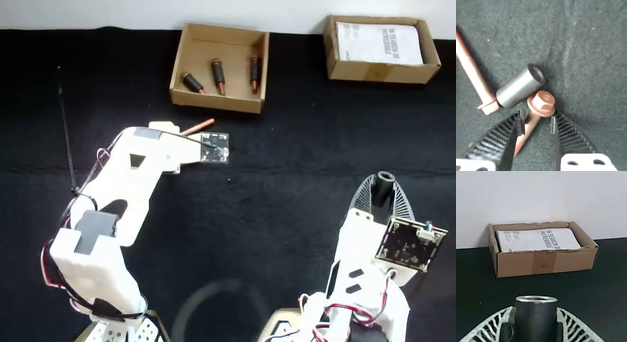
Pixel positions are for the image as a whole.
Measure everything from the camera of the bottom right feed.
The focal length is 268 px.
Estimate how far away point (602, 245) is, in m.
0.61
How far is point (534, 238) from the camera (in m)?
0.53
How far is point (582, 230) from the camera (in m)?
0.53
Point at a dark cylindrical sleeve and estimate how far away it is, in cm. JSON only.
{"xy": [534, 339], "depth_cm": 12.1}
